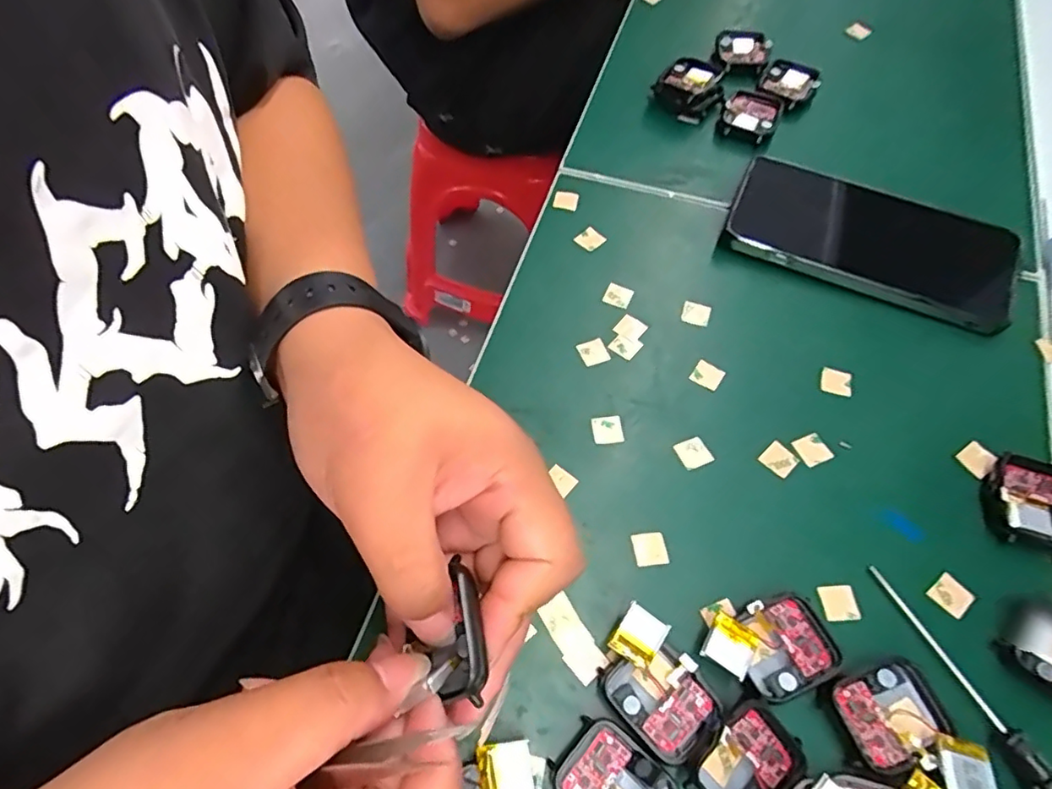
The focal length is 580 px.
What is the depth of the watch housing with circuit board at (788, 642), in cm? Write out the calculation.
Edge pixels: (756, 599), (802, 693)
True size ≈ 4.6 cm
Apparent size = sqrt((802 - 756)^2 + (693 - 599)^2) = 105 px
Depth = focal length * true size / apparent size = 580 * 4.6 / 105 = 25.4 cm
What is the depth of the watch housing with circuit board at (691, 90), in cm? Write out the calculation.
Edge pixels: (715, 64), (669, 113)
True size ≈ 4.9 cm
Apparent size = sqrt((715 - 669)^2 + (113 - 64)^2) = 67 px
Depth = focal length * true size / apparent size = 580 * 4.9 / 67 = 42.4 cm
